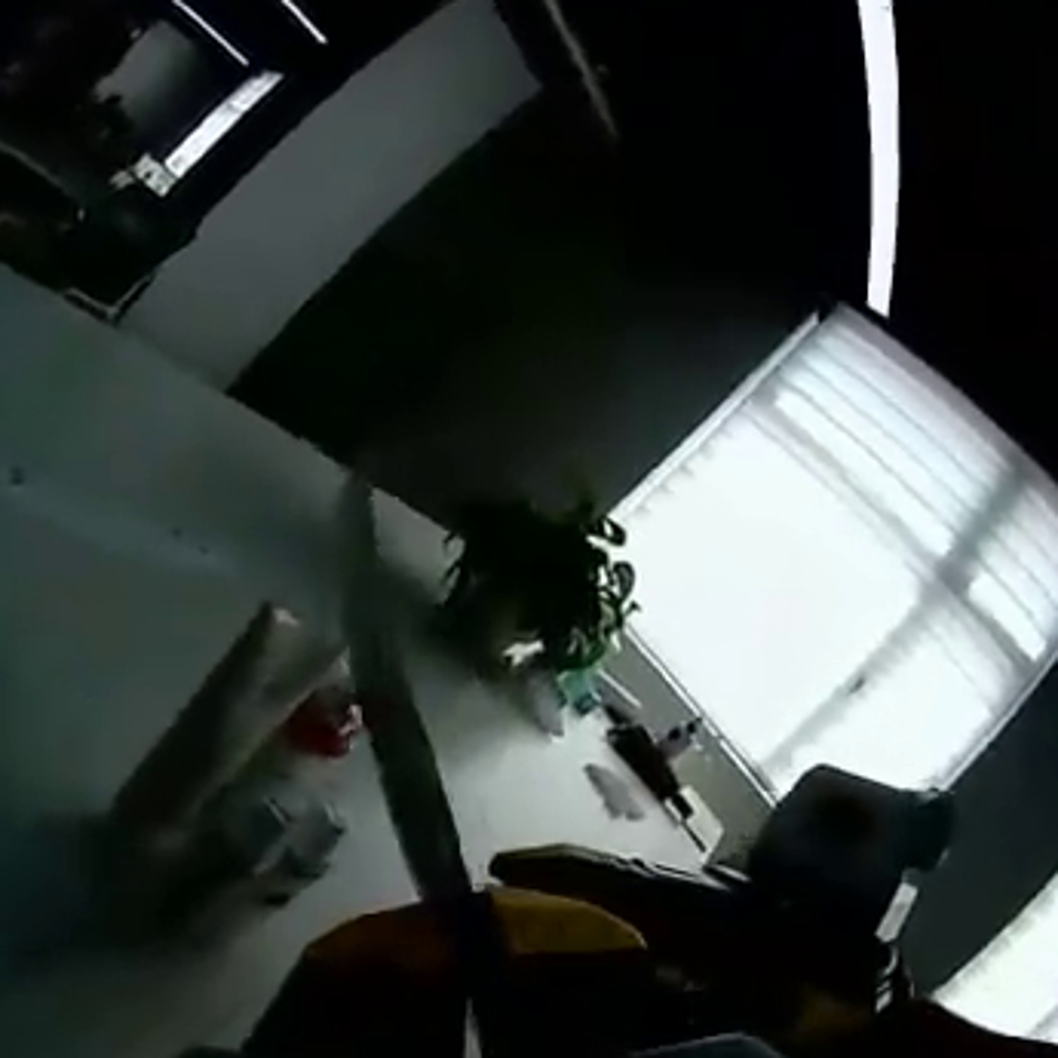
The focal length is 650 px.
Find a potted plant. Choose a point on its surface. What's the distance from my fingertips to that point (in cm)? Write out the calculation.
Where the fingertips would meet: pixel (447, 844), depth ≈ 12.4 cm
Potted plant: pixel (541, 587), depth ≈ 108.7 cm
Ahead = object depth - fingertip depth = 108.7 - 12.4 = 96.3 cm
Right of the fingertips ≈ 13.9 cm
Down from the fingertips ≈ -6.4 cm
Distance = √(ahead² + right² + down²) = √(96.3² + 13.9² + (-6.4)²) = 97.5 cm
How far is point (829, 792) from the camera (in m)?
0.241
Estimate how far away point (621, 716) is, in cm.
173.9
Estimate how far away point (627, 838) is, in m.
1.000
